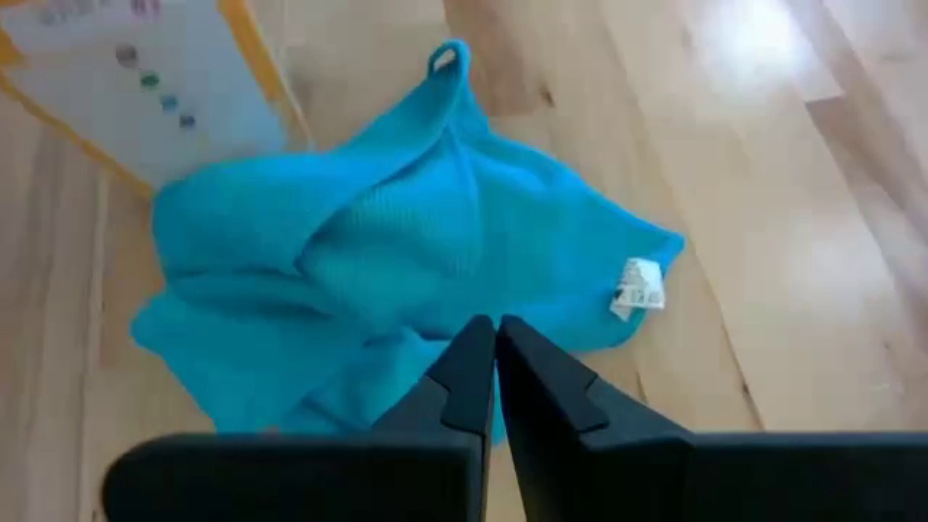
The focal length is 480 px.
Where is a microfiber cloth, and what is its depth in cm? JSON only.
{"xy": [340, 251], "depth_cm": 18.7}
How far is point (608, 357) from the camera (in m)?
0.21
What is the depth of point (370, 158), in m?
0.20
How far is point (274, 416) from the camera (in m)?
0.18
